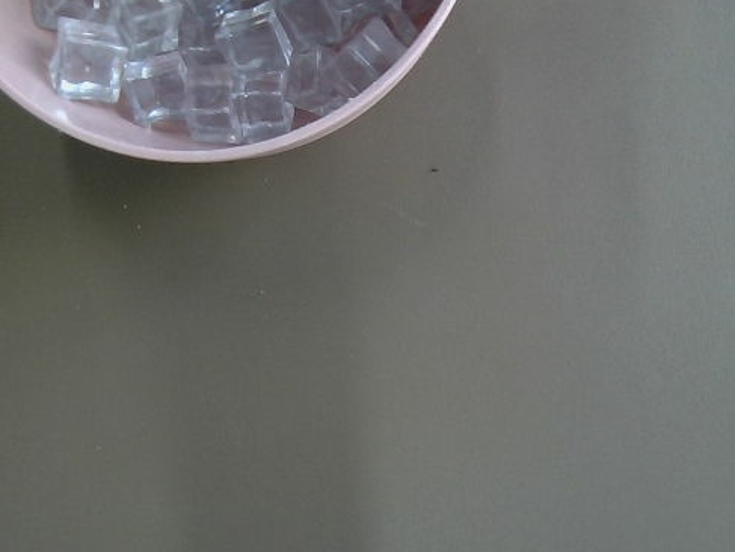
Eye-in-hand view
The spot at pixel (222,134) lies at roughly 29 centimeters from the camera.
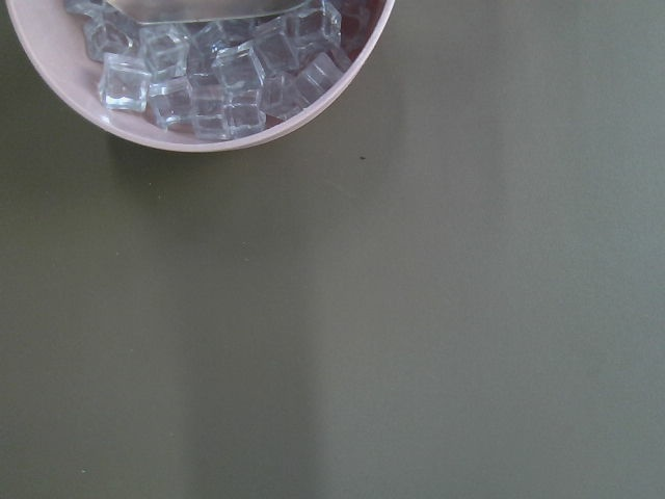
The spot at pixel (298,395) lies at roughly 33 centimeters from the camera.
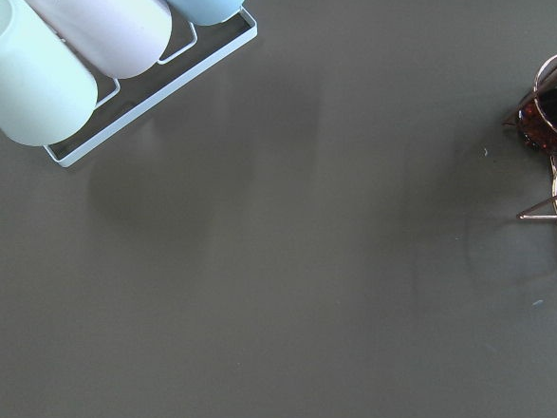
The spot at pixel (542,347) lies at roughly 36 centimeters from the camera.
